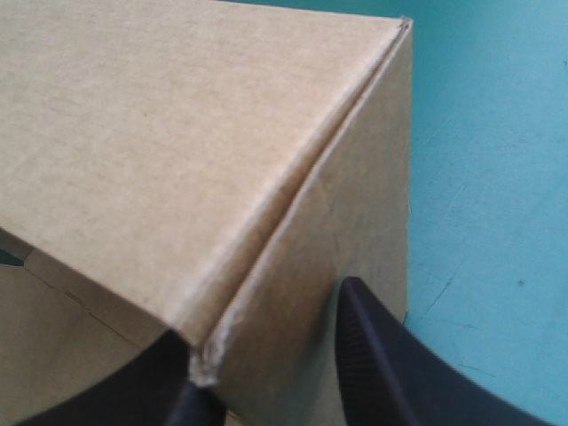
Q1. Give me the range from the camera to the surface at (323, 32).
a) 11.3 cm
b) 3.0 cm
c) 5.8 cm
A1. a

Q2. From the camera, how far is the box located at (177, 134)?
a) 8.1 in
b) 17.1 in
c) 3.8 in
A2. c

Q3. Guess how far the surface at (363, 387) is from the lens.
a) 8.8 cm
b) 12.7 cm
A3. a

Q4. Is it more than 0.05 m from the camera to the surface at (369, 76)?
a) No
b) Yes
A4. b

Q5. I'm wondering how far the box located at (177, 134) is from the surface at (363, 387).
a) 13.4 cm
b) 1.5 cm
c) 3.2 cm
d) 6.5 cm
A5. d

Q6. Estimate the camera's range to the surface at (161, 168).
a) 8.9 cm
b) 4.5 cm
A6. a

